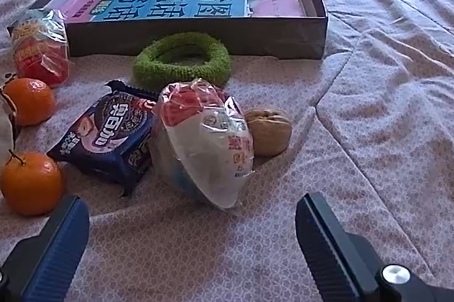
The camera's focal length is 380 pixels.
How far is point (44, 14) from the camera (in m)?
0.299
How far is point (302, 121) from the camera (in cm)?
24.0
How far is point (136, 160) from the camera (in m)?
0.207
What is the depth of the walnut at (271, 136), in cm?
22.2
